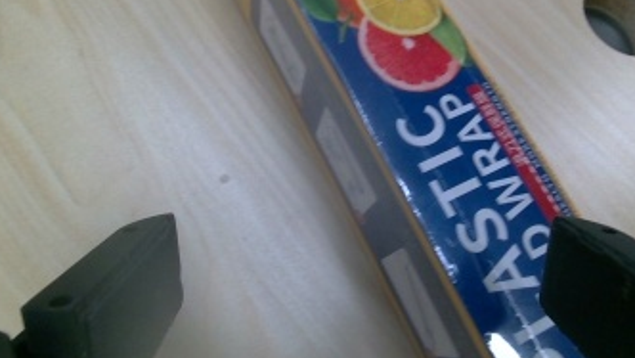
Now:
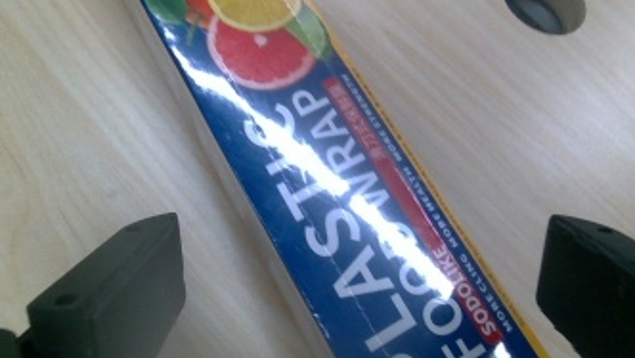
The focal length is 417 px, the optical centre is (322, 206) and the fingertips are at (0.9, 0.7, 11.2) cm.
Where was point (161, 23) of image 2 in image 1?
[314, 20]
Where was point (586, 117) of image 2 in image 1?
out of view
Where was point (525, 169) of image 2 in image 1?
[606, 184]
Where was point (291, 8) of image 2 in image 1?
[434, 15]
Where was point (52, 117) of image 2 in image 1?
[167, 100]
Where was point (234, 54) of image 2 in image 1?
[384, 55]
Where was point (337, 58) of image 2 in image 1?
[476, 66]
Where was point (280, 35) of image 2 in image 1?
[426, 40]
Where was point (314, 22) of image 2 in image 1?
[454, 29]
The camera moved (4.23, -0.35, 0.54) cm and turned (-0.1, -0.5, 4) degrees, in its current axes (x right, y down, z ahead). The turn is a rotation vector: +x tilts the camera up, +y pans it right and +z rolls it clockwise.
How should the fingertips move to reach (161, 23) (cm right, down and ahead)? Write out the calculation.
In image 1: (314, 20)
Lens distortion: small
With the camera's turn undone = (314, 20) rotated by (0.1, 0.5, -4) degrees = (305, 20)
Parallax in x = 305 − 161 = 144 px
Pixels from centre = 305 − 322 = -17 px
Depth = (focal length × move right − pixels from centre × move ahead) ÷ parallax = (417 × 4.23 − (-17) × 0.54) ÷ 144 = (1763.91 − (-9.18)) ÷ 144 = 1773.09 ÷ 144 = 12.3 cm
Right of the camera = (x − centre x) × depth ÷ focal length = (161 − 322) × 12.3 ÷ 417 = -4.7 cm
Down from the camera = (y − centre y) × depth ÷ focal length = (23 − 206) × 12.3 ÷ 417 = -5.4 cm
From the fingertips = (right, down, depth) − fingertips = (-4.7, -5.4, 12.3) − (0.9, 0.7, 11.2) = (-5.6, -6.1, 1.1) cm
Between the fingers? no
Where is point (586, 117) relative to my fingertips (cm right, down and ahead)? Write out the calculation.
In image 1: out of view, so can't triangulate
Depth ≈ 20.0 cm
Right of the camera = (x − centre x) × depth ÷ focal length = (586 − 322) × 20.0 ÷ 417 = 12.7 cm
Down from the camera = (y − centre y) × depth ÷ focal length = (117 − 206) × 20.0 ÷ 417 = -4.3 cm
From the fingertips = (right, down, depth) − fingertips = (12.7, -4.3, 20.0) − (0.9, 0.7, 11.2) = (11.8, -5.0, 8.8) cm
Between the fingers? no
